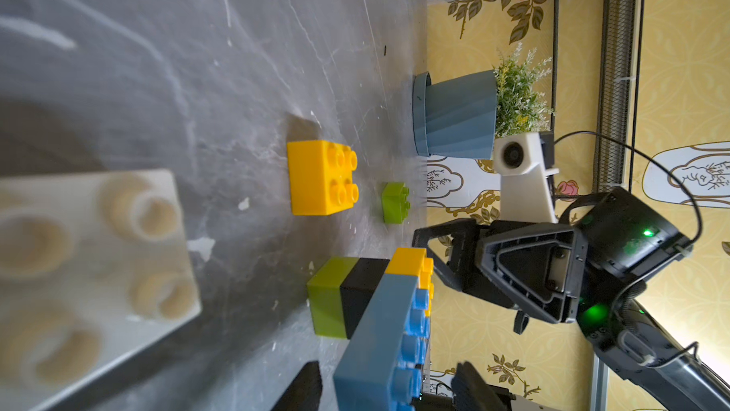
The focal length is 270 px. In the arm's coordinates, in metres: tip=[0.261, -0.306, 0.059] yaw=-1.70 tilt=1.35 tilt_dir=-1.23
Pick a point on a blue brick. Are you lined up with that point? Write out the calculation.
Blue brick: pixel (378, 378)
Going straight down, the gripper lands at: (259, 360)
Error right in the image ≈ -0.010 m (measured in the arm's xy plane; from this camera angle, the point appears right of the landing spot)
Error up in the image ≈ 0.005 m (measured in the arm's xy plane; from this camera angle, the point appears below the landing spot)
Image right, in the arm's axes = (cos(yaw), sin(yaw)) = (cos(-1.70), sin(-1.70)) = (-0.129, -0.992)
Image up, in the arm's axes = (-sin(yaw), cos(yaw)) = (0.992, -0.129)
Move = error right × image right + error up × image up = -0.010 × (-0.129, -0.992) + 0.005 × (0.992, -0.129) = (0.006, 0.009) m
New position = tip + move = (0.261, -0.306) + (0.006, 0.009) = (0.267, -0.297) m
Length of the move = √(0.006² + 0.009²) = 0.011 m
Lined up (within 0.02 m)? 0.011 < 0.02, so yes
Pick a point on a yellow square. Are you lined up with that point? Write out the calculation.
Yellow square: pixel (322, 162)
Going straight down, the gripper lands at: (259, 360)
Error right in the image ≈ 0.017 m
Error up in the image ≈ 0.076 m
Image right, in the arm's axes = (cos(yaw), sin(yaw)) = (cos(-1.70), sin(-1.70)) = (-0.129, -0.992)
Image up, in the arm's axes = (-sin(yaw), cos(yaw)) = (0.992, -0.129)
Move = error right × image right + error up × image up = 0.017 × (-0.129, -0.992) + 0.076 × (0.992, -0.129) = (0.073, -0.027) m
New position = tip + move = (0.261, -0.306) + (0.073, -0.027) = (0.334, -0.333) m
Length of the move = √(0.073² + (-0.027)²) = 0.078 m
Lined up (within 0.02 m)? 0.078 ≥ 0.02, so no
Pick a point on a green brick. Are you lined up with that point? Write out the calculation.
Green brick: pixel (324, 284)
Going straight down, the gripper lands at: (259, 360)
Error right in the image ≈ 0.035 m
Error up in the image ≈ 0.022 m
Image right, in the arm's axes = (cos(yaw), sin(yaw)) = (cos(-1.70), sin(-1.70)) = (-0.129, -0.992)
Image up, in the arm's axes = (-sin(yaw), cos(yaw)) = (0.992, -0.129)
Move = error right × image right + error up × image up = 0.035 × (-0.129, -0.992) + 0.022 × (0.992, -0.129) = (0.017, -0.038) m
New position = tip + move = (0.261, -0.306) + (0.017, -0.038) = (0.278, -0.344) m
Length of the move = √(0.017² + (-0.038)²) = 0.042 m
Lined up (within 0.02 m)? 0.042 ≥ 0.02, so no
